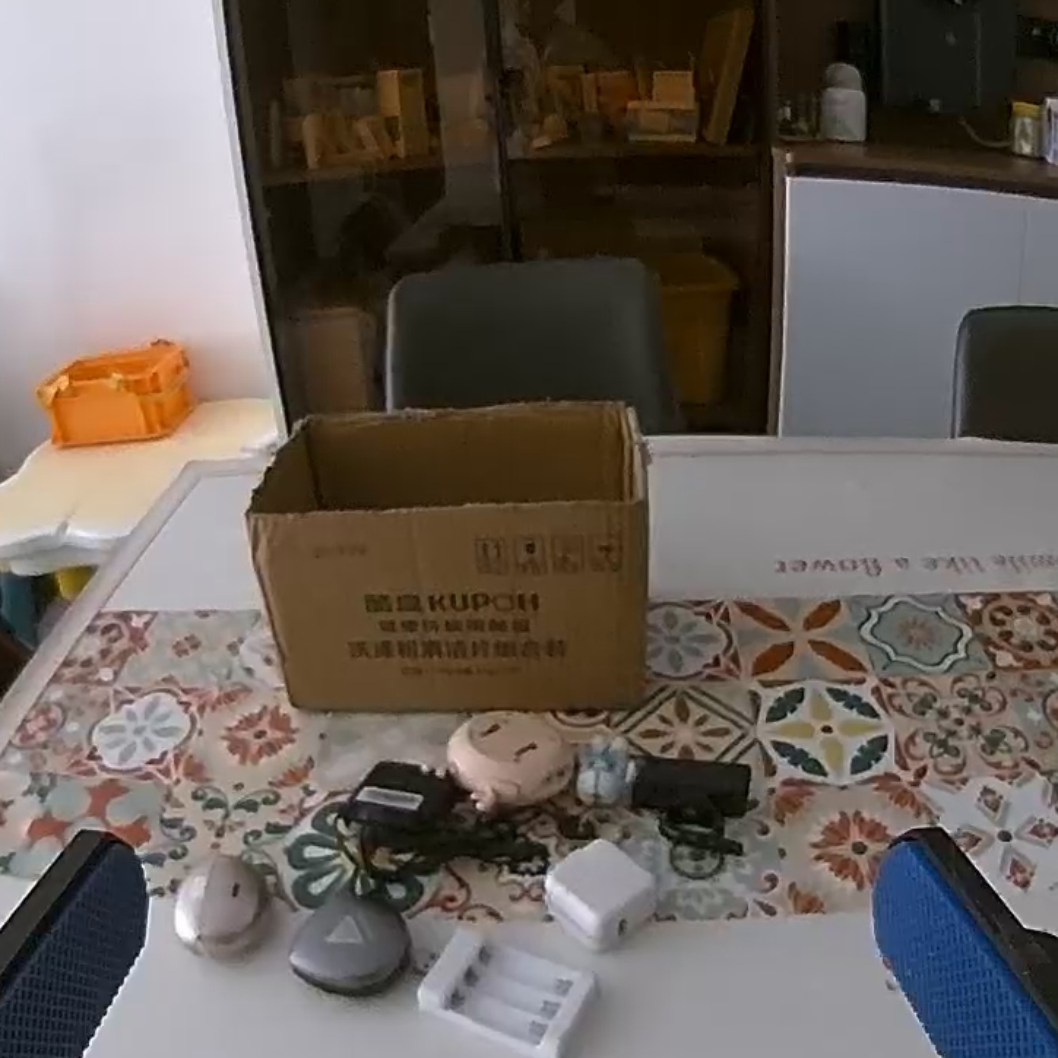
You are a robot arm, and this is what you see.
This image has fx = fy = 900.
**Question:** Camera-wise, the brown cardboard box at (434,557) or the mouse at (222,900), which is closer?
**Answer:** The mouse is in front.

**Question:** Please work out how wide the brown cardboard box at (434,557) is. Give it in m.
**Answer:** 0.227 m or so.

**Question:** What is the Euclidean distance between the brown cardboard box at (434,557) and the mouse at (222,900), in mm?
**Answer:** Straight line: 222 mm.

